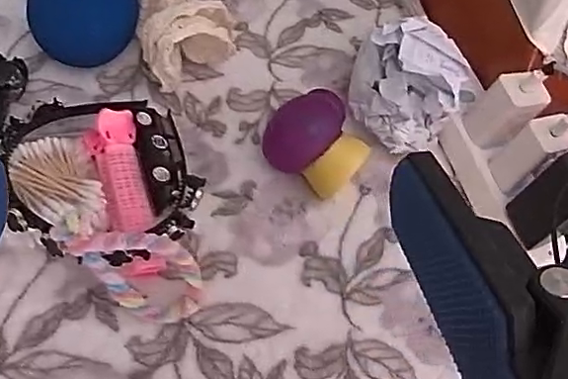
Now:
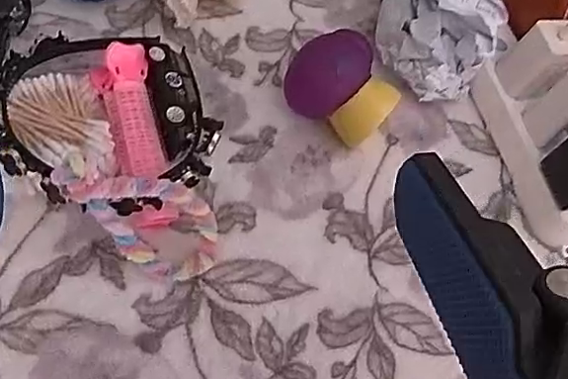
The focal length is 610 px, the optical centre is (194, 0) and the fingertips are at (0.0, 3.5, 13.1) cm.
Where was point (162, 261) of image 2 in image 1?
[152, 306]
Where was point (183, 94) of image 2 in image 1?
[168, 155]
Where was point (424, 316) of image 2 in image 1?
[395, 350]
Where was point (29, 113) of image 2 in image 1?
[29, 174]
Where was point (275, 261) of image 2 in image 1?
[255, 304]
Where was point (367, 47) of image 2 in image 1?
[340, 106]
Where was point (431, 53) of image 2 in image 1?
[398, 110]
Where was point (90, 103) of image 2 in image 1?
[84, 164]
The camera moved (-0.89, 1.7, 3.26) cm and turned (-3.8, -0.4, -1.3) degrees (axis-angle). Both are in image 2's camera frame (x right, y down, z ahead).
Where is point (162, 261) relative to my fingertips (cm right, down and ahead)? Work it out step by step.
Match in image 1: (152, 306)
Lens distortion: too large to triangulate
Depth by eye ≈ 29.0 cm
Right of the camera ≈ -1.6 cm
Down from the camera ≈ 13.3 cm
Offset = (right, down, depth) - fingertips = (-1.6, 13.3, 29.0) - (0.0, 3.5, 13.1) = (-1.6, 9.8, 15.9) cm
Between the fingers? no
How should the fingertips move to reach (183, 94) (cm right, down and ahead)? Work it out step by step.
Match in image 1: (168, 155)
Lens distortion: too large to triangulate
Depth by eye ≈ 33.9 cm
Right of the camera = (x - centre x) · depth / focal length = (183 - 194) · 33.9 / 610 = -0.6 cm
Down from the camera = (y - centre y) · depth / focal length = (94 - 0) · 33.9 / 610 = 5.2 cm
Offset = (right, down, depth) - fingertips = (-0.6, 5.2, 33.9) - (0.0, 3.5, 13.1) = (-0.6, 1.7, 20.8) cm
Between the fingers? no
